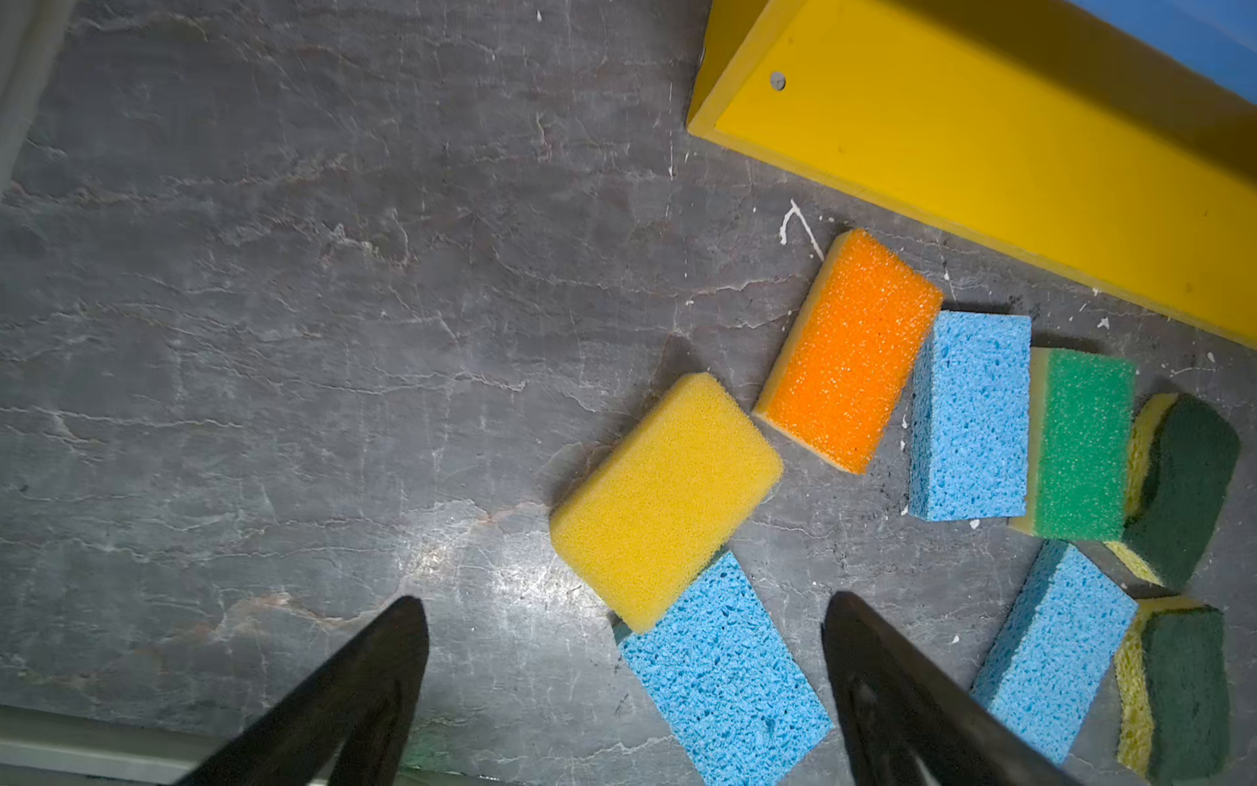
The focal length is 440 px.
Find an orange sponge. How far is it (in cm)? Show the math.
Pixel: (871, 309)
Edges: (805, 447), (896, 257)
Size in pixels = √((896 − 805)² + (447 − 257)²) = 211 px
True size ≈ 11.5 cm
Distance = focal length × true size / size in pixels = 440 × 11.5 / 211 = 24.0 cm
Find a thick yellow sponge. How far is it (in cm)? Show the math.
Pixel: (648, 519)
Edges: (589, 584), (747, 417)
Size in pixels = √((747 − 589)² + (584 − 417)²) = 230 px
True size ≈ 11.1 cm
Distance = focal length × true size / size in pixels = 440 × 11.1 / 230 = 21.2 cm
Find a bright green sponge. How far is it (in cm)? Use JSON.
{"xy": [1080, 383], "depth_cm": 28.3}
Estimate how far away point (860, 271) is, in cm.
24.9
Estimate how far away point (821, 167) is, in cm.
25.4
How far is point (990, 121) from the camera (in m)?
0.278
